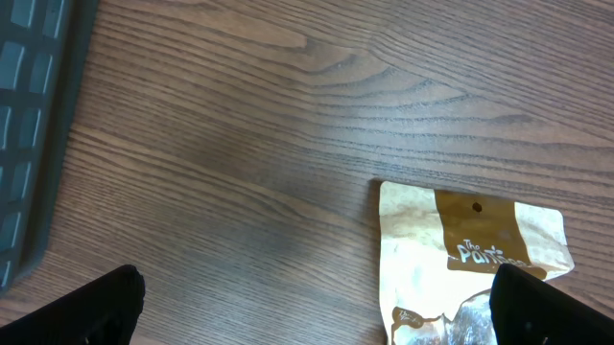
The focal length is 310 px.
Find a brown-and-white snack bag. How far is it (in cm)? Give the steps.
Location: (453, 233)
Edges: (380, 263), (573, 263)
Span in pixels = 573 - 380 = 193 px
Actual span ≈ 15.3 cm
Depth = focal length × actual span / span in pixels = 310 × 15.3 / 193 = 24.6 cm
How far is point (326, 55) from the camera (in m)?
0.244
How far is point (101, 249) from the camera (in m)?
0.265
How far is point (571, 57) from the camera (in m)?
0.242
